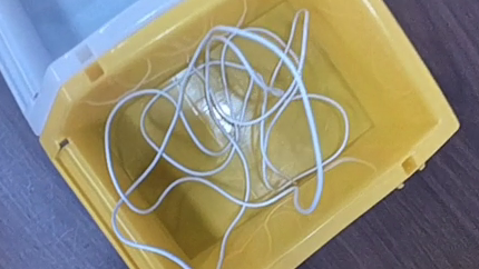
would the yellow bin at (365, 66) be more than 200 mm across no
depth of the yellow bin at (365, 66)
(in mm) 192 mm
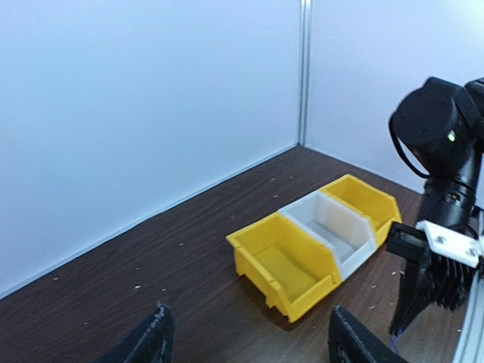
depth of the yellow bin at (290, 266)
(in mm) 474 mm
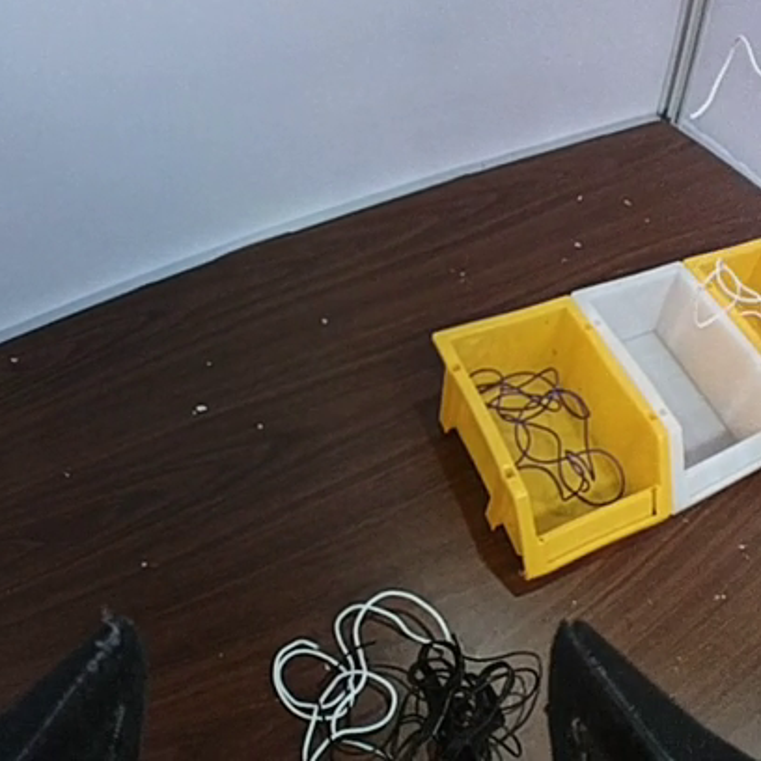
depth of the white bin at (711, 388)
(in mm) 475 mm
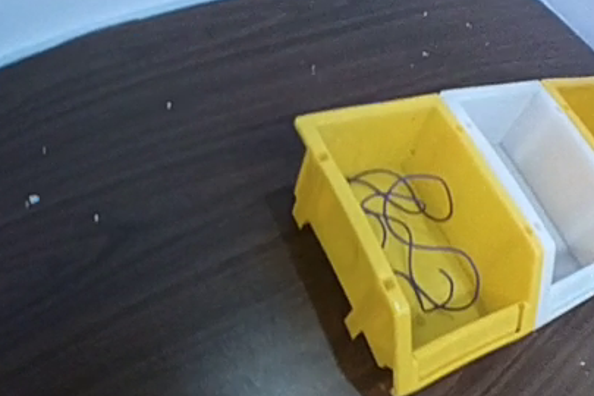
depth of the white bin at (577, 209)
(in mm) 367 mm
